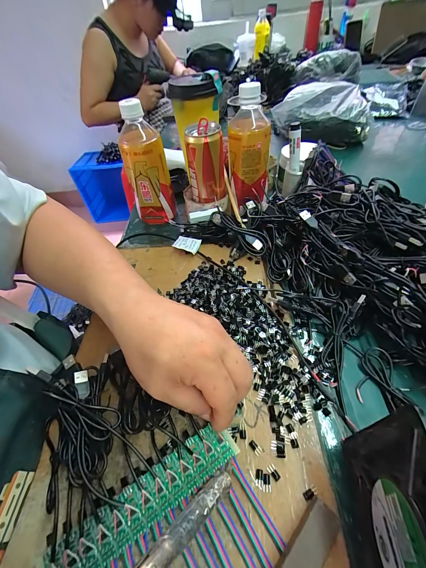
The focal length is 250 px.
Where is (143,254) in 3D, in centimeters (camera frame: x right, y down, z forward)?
(-11.5, -5.0, 40.9)

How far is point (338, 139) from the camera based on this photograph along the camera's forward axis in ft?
1.998

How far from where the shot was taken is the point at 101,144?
153.5cm

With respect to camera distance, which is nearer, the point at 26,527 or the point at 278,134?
the point at 26,527

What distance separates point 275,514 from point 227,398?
0.100m

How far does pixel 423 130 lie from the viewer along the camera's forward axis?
2.196 feet

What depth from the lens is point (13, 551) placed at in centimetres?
19.0

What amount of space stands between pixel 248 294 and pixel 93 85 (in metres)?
1.159

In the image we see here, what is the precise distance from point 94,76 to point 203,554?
4.485ft

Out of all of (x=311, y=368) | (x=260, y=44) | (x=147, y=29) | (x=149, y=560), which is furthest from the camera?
(x=260, y=44)

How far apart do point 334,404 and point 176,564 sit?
178 mm

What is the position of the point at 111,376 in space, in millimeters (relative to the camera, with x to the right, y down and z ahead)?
(-112, 102, 272)

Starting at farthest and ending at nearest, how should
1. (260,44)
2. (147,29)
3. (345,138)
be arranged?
(260,44) > (147,29) > (345,138)

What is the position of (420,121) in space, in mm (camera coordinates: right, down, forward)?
(559, -438, 663)

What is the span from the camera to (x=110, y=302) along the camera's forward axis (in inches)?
8.27

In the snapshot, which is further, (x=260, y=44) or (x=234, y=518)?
(x=260, y=44)

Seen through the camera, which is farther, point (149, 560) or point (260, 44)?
point (260, 44)

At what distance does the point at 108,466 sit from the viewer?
0.722 ft

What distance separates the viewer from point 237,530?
0.612 feet

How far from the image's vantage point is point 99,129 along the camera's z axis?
4.820 ft

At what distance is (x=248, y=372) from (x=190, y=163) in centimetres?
31.7

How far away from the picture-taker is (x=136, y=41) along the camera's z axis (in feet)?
3.303

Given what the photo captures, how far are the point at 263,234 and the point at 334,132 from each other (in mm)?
441
